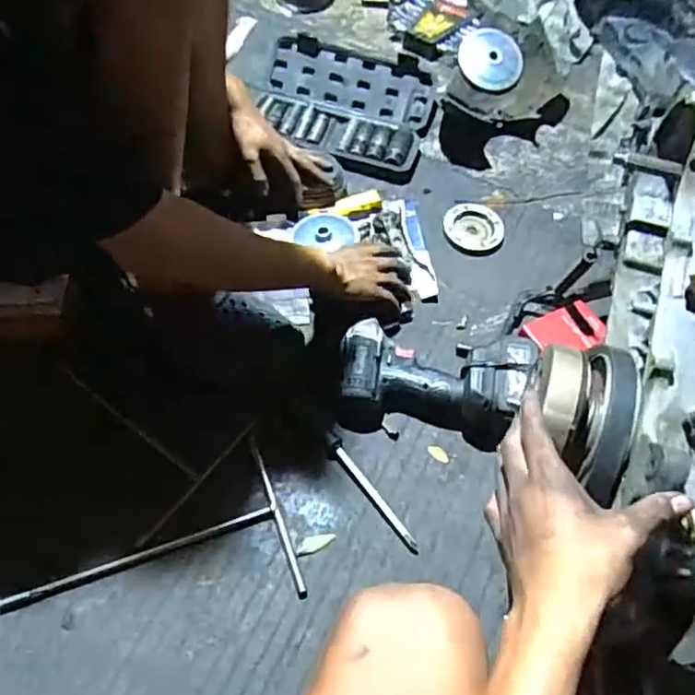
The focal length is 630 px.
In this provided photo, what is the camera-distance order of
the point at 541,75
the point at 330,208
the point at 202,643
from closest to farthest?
the point at 202,643, the point at 330,208, the point at 541,75

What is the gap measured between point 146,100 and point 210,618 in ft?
1.71

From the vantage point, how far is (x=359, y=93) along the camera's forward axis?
1.04 m

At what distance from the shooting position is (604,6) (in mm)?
1112

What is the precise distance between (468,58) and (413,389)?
2.010 feet

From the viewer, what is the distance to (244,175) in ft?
2.88

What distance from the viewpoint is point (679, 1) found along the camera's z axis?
107.1cm

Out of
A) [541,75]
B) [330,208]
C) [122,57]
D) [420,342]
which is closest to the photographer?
[122,57]

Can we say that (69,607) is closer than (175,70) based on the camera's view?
No

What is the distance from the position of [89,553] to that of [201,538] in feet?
0.40

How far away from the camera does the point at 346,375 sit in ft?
2.51

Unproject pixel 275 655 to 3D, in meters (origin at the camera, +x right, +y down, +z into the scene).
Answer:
(-0.075, 0.320, 0.653)

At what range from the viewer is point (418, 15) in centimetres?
110.1

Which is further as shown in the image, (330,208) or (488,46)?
(488,46)

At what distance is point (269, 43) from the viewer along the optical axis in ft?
3.46

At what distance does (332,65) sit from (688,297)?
753 millimetres

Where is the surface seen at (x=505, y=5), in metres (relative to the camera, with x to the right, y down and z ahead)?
(0.274, -0.591, 1.089)

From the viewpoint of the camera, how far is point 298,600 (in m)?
0.68

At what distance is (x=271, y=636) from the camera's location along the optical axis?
66.0cm

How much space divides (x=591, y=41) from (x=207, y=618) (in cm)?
111.0

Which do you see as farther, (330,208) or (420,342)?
(330,208)

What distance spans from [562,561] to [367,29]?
102.0 cm

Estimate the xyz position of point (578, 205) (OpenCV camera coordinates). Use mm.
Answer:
(365, -225, 995)
